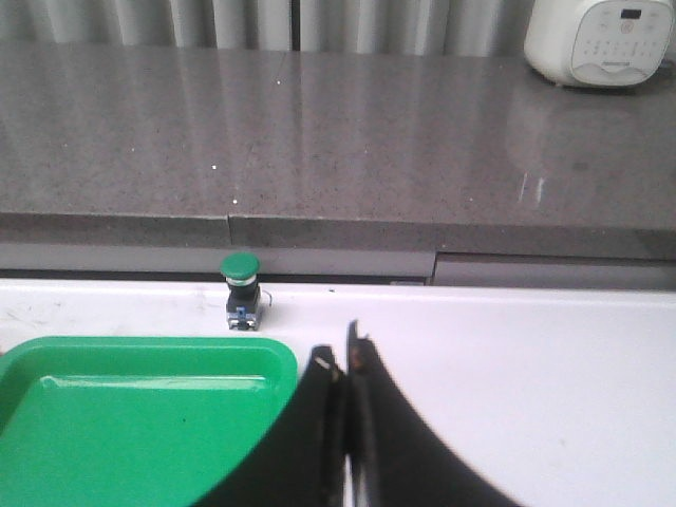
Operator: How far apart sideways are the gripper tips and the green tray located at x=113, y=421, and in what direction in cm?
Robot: left by 19.2 cm
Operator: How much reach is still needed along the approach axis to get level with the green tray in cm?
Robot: about 26.3 cm
